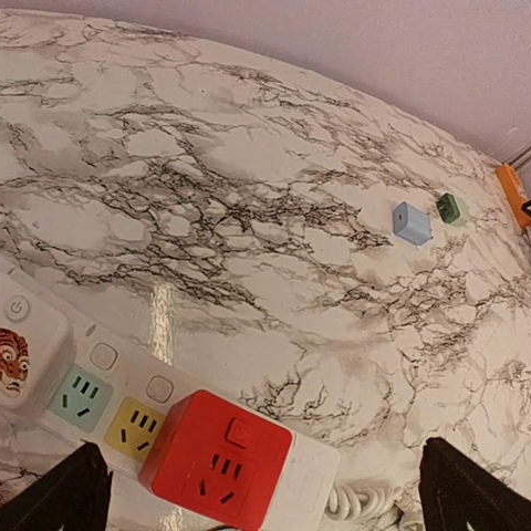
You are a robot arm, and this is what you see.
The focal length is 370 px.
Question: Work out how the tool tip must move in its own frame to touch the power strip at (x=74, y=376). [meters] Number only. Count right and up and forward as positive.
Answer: (-0.116, -0.057, 0.098)

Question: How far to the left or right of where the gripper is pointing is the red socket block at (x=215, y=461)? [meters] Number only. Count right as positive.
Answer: -0.023

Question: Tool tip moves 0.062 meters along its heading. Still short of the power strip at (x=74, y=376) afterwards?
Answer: yes

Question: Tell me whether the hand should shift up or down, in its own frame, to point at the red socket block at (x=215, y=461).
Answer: down

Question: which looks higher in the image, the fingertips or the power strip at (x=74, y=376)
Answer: the power strip at (x=74, y=376)

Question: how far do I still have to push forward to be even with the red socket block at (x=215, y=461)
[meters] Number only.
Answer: 0.049

